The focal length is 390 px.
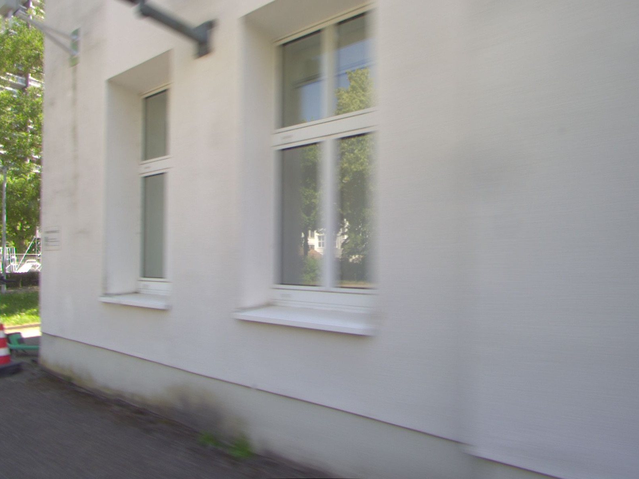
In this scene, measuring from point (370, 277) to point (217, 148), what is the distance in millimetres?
1671

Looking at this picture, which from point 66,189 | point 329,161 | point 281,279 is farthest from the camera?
point 66,189

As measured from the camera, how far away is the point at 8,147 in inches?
603

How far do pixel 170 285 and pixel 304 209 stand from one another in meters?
1.65

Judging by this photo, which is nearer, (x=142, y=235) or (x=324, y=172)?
(x=324, y=172)

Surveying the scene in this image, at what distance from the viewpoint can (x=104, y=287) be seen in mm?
4161

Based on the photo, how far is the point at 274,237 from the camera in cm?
337

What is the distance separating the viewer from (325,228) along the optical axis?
10.1 feet

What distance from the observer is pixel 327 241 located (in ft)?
10.2

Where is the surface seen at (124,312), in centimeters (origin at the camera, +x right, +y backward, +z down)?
(-192, -382, 69)

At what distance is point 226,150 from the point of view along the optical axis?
3.18 metres

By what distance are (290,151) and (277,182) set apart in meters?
0.28

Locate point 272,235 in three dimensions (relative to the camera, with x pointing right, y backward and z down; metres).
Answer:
(-0.41, -3.37, -0.04)

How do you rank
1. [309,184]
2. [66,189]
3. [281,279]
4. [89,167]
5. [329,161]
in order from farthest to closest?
[66,189] → [89,167] → [309,184] → [281,279] → [329,161]

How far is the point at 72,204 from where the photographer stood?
463cm

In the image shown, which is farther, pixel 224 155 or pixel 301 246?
pixel 301 246

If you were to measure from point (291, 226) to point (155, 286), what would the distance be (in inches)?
70.5

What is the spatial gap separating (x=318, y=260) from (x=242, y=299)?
927 millimetres

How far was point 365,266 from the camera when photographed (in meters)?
3.44

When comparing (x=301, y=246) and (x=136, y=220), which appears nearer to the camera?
(x=301, y=246)

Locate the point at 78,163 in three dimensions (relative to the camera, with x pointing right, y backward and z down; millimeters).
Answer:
(-2822, -4552, -856)

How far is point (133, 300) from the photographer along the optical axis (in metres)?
4.41

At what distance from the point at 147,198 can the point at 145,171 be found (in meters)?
0.30
